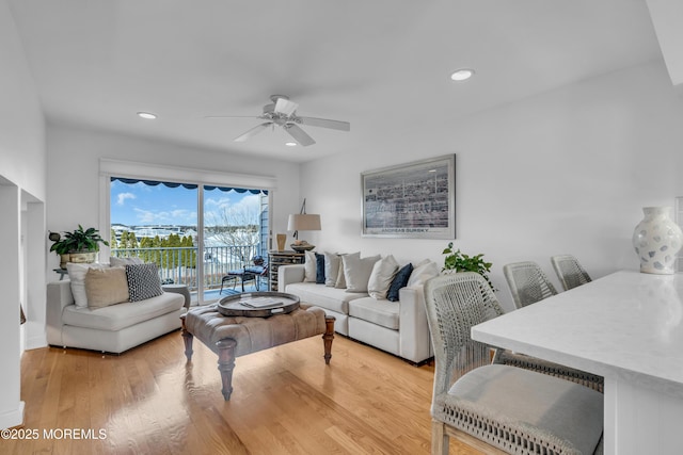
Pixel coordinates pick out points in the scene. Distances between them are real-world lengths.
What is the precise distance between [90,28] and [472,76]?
259 centimetres

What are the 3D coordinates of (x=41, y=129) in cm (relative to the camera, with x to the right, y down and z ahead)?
(-295, -96, 326)

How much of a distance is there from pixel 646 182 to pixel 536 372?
6.61 feet

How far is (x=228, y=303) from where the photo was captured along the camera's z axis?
299cm

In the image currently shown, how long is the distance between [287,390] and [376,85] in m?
2.48

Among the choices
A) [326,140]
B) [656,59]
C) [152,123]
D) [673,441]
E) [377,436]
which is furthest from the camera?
[326,140]

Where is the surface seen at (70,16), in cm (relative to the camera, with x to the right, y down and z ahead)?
(-152, -119, 187)

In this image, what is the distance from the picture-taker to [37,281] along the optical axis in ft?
10.8

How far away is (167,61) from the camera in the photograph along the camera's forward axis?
7.73 feet

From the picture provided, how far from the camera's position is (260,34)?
6.71ft

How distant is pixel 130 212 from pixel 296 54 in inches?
145

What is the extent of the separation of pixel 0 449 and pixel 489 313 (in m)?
2.60

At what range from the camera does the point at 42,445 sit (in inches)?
71.2

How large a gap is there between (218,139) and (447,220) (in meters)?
3.07

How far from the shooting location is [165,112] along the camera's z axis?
3.36 metres

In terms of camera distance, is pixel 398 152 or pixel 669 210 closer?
pixel 669 210

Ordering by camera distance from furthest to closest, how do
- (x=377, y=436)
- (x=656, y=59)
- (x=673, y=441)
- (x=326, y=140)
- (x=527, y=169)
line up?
1. (x=326, y=140)
2. (x=527, y=169)
3. (x=656, y=59)
4. (x=377, y=436)
5. (x=673, y=441)

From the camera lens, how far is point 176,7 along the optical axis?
5.93 ft

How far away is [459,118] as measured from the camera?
11.7ft

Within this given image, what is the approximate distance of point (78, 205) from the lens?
396 centimetres

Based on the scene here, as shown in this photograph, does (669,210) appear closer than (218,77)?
Yes

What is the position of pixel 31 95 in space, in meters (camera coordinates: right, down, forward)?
(-2.42, -1.03, 2.60)
